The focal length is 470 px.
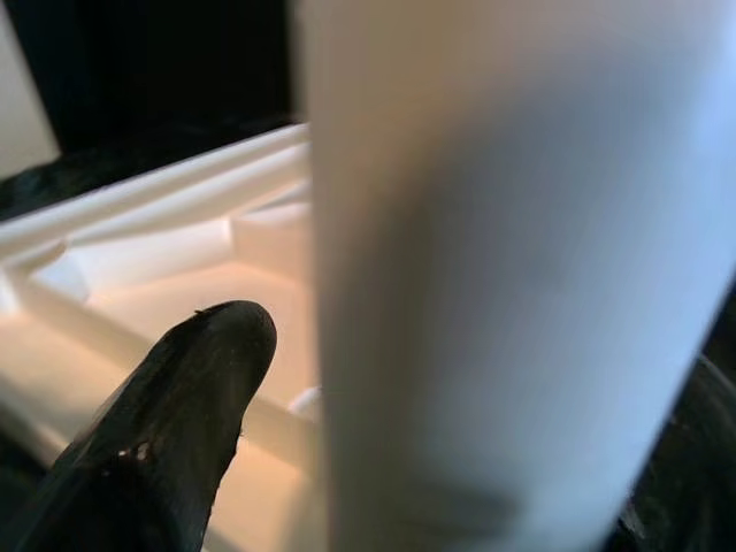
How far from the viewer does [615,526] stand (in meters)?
0.065

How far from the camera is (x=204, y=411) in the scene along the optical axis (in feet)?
0.228

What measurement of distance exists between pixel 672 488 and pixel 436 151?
0.055m

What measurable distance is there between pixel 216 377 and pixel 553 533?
5.4 cm

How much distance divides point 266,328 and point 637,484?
0.067m

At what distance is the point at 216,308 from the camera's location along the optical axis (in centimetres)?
9.1

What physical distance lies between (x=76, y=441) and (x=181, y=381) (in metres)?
0.015

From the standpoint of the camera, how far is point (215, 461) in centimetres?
7.9

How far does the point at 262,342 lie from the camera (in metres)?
0.090

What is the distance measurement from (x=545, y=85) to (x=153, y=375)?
0.219ft

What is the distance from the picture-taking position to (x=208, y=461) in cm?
7.3

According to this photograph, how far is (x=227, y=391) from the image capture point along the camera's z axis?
77 mm

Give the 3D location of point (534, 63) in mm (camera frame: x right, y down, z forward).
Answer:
(21, -26, 58)

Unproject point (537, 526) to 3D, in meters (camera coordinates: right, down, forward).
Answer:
(0.023, 0.035, 0.062)

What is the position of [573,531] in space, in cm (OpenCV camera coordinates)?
(2.8, 3.6, 6.3)

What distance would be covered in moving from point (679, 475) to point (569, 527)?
0.016 meters

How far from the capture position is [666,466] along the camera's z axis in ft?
0.205

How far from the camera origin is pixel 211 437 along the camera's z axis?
0.073 m
